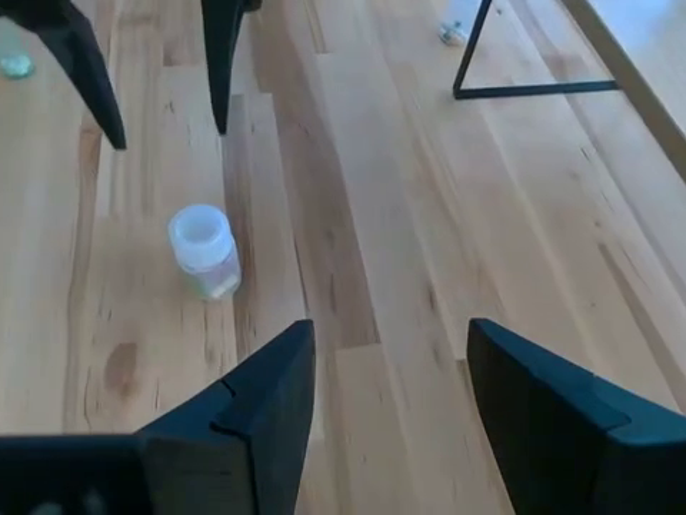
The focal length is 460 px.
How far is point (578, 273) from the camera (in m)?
0.333
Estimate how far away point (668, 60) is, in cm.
22.3
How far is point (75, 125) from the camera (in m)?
0.354
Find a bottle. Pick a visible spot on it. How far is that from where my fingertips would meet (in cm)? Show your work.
Where the fingertips would meet: pixel (398, 337), depth ≈ 10.9 cm
Bottle: pixel (203, 252), depth ≈ 24.8 cm
Ahead = object depth − fingertip depth = 24.8 − 10.9 = 13.9 cm
Right of the fingertips ≈ -9.1 cm
Down from the fingertips ≈ -2.2 cm
Total distance = √(ahead² + right² + down²) = √(13.9² + (-9.1)² + (-2.2)²) = 16.8 cm
